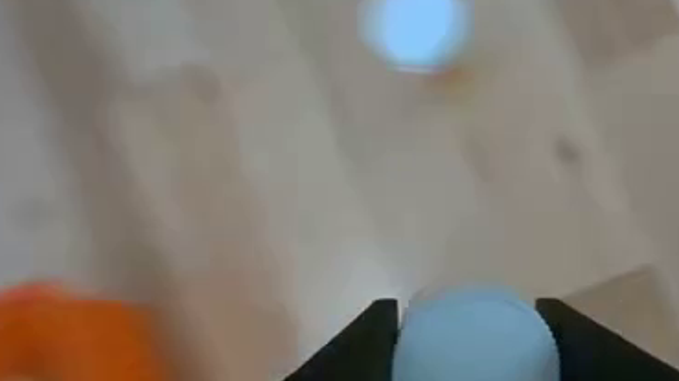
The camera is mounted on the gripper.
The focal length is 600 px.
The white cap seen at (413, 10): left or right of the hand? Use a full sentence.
Relative to the gripper, the white cap seen at (413, 10) is on the left.
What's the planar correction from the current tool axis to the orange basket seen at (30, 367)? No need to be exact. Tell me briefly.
Shift 14 cm left and 6 cm down.
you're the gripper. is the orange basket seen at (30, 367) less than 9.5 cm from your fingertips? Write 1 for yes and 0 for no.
0
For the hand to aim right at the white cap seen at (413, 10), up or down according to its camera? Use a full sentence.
To point right at the white cap seen at (413, 10), the image-frame shift for the gripper is up.
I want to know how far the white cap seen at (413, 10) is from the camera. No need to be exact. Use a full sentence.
From the viewpoint of this photo, the white cap seen at (413, 10) is 17 cm away.
